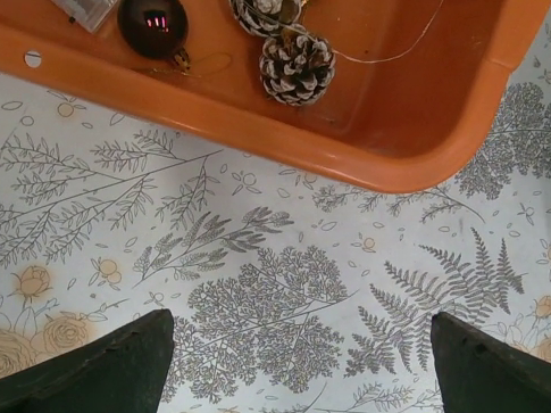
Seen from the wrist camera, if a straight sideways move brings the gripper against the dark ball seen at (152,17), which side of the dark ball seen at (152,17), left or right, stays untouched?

Left

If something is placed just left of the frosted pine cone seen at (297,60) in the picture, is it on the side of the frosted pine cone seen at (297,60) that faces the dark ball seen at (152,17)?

Yes

